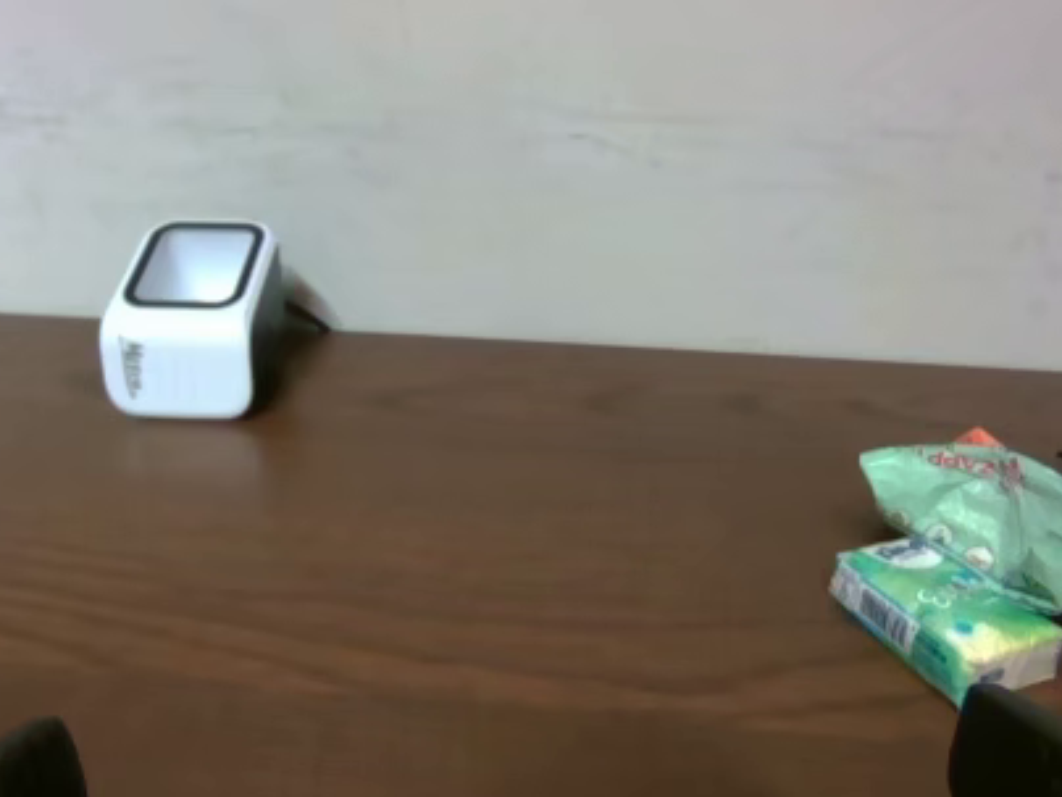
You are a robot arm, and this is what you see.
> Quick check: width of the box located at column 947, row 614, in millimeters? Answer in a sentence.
The true width of the box located at column 947, row 614 is 45 mm.
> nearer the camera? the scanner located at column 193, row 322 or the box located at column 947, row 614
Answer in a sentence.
Of the box located at column 947, row 614 and the scanner located at column 193, row 322, the one nearer the lens is the box.
